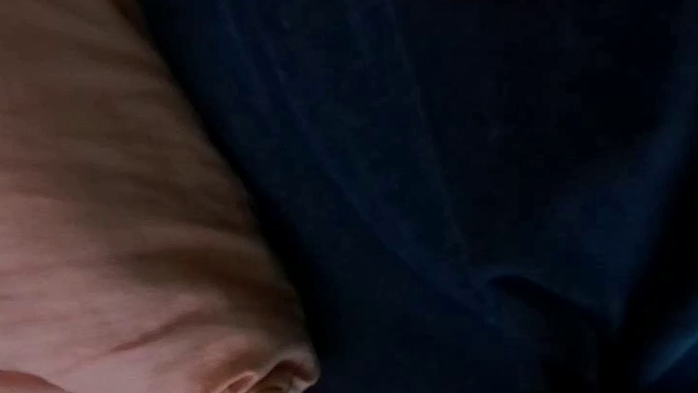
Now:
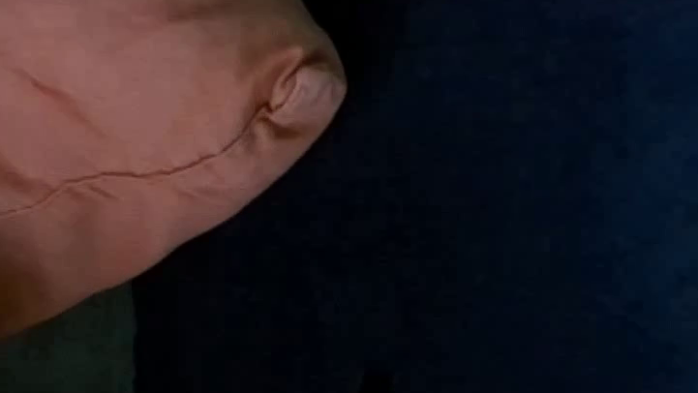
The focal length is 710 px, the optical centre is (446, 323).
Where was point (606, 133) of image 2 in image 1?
out of view
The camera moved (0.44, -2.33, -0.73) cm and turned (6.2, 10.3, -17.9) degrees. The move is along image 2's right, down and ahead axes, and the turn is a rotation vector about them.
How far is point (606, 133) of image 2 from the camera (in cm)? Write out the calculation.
Match in image 1: out of view, so can't triangulate
Estimated depth ≈ 30.3 cm
